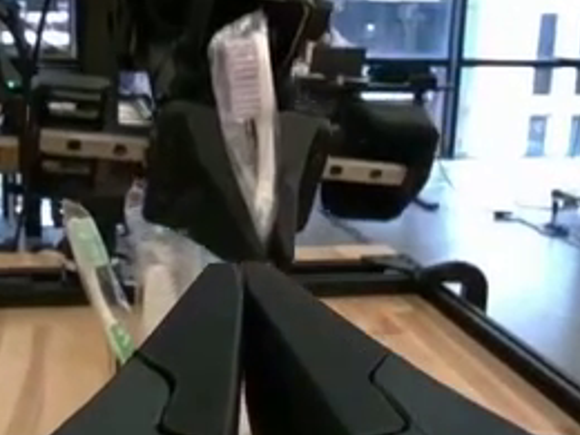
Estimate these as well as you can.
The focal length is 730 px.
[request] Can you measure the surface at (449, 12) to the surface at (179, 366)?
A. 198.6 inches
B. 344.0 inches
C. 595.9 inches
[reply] A
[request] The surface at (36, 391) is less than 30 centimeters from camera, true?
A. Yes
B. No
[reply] B
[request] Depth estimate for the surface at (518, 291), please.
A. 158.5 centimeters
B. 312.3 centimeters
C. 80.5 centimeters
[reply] B
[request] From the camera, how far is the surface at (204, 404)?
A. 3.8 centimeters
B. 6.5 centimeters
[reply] B
